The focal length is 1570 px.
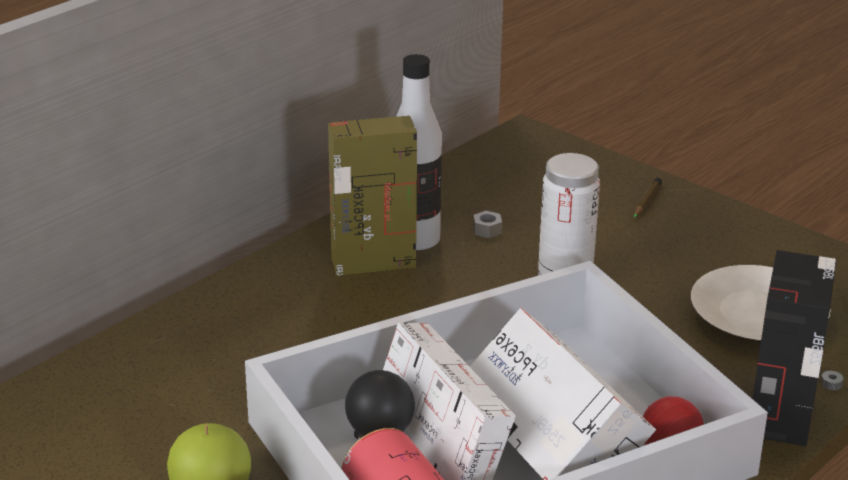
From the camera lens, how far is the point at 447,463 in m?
1.457

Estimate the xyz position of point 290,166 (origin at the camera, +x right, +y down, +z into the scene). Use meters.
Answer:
(-0.162, -0.089, 1.911)

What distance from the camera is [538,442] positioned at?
56.90 inches

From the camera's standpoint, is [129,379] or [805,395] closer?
[805,395]

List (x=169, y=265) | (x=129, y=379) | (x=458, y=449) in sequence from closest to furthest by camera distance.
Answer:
(x=458, y=449) → (x=129, y=379) → (x=169, y=265)

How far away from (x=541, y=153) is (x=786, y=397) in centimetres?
63.2

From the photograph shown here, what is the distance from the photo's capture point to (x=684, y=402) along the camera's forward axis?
4.922ft

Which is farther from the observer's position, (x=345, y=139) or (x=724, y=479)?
(x=345, y=139)

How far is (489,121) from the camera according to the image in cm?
219.3

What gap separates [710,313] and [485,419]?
1.342ft

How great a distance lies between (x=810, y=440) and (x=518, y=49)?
8.117 ft

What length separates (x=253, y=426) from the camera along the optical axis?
1557 mm

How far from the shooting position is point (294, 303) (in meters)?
1.752

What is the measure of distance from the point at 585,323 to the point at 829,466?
1006mm

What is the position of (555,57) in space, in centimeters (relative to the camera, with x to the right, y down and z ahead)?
(32.5, -45.1, 389.0)

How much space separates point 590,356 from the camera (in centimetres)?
166.5

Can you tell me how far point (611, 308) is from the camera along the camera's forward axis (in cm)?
165.2

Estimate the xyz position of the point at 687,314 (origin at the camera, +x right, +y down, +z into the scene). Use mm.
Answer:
(291, 82, 1740)

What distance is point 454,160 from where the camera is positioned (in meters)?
2.041

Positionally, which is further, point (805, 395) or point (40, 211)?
point (40, 211)

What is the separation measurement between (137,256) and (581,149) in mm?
624

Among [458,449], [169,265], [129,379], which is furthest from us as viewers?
[169,265]

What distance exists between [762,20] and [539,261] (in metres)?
2.516
